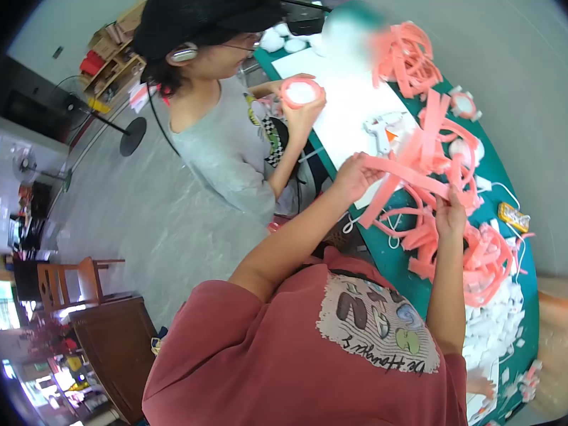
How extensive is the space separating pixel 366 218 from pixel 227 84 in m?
0.465

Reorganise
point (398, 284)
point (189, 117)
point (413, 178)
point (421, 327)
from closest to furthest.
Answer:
point (421, 327)
point (189, 117)
point (413, 178)
point (398, 284)

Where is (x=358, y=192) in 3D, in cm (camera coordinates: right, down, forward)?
(14.2, -3.9, 40.0)

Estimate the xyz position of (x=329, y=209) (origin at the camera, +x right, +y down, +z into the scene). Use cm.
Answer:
(7.9, -0.6, 36.9)

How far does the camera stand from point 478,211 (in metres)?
0.451

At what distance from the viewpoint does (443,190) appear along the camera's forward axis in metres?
0.363

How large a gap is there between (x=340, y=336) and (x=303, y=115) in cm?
43.8

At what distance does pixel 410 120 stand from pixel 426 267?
16.92 inches

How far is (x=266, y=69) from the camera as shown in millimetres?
669

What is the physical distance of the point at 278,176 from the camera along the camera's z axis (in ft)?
1.719

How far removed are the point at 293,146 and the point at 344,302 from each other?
1.221 feet

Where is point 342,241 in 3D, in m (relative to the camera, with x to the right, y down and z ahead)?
(0.331, 0.163, 1.208)

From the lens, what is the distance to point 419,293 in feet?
1.556

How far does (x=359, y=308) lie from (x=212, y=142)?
1.088ft

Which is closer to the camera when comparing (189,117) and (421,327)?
(421,327)

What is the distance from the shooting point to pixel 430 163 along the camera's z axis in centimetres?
44.2

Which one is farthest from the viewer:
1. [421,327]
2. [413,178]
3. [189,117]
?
[413,178]

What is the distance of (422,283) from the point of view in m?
0.479

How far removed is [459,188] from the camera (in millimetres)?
405

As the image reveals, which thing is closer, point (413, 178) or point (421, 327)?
point (421, 327)

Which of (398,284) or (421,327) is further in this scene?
(398,284)

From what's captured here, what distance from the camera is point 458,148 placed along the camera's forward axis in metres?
0.466

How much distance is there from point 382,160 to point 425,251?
26.1 cm
